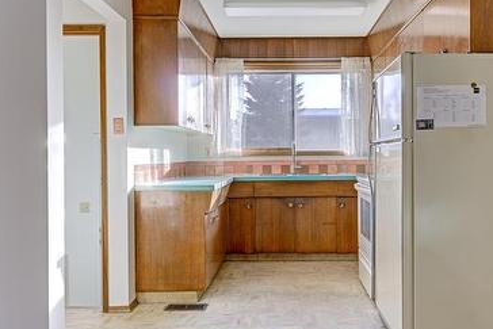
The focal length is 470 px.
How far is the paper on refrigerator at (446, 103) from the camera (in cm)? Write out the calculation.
Endpoints: (415, 108), (486, 104)
Real size ≈ 36.2 cm
Size in pixels = √((486 - 415)² + (108 - 104)²) = 71 px
Distance from the camera = focal length × real size / size in pixels = 470 × 36.2 / 71 = 239.6 cm
